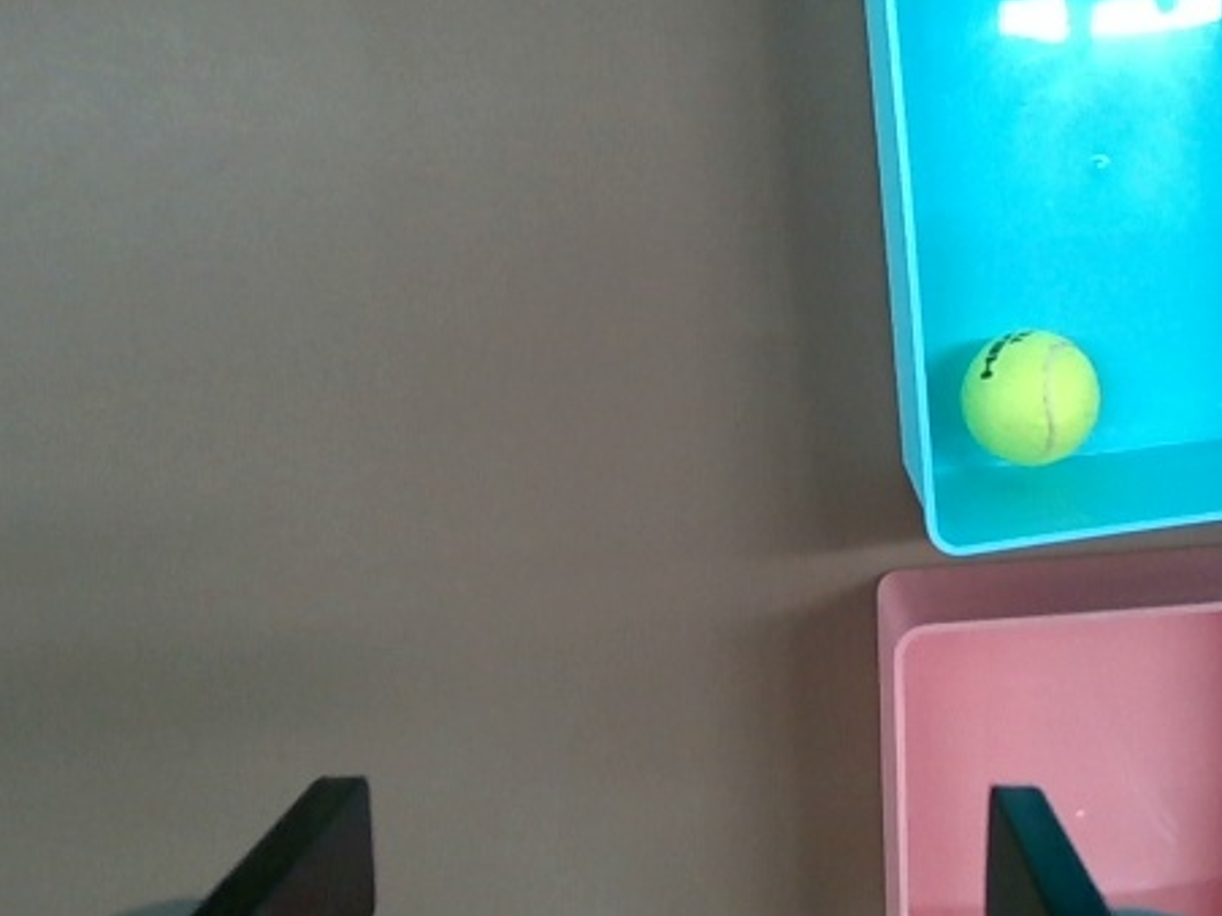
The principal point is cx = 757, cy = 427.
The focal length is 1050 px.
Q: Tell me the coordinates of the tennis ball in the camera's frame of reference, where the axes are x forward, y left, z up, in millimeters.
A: (489, -128, 18)
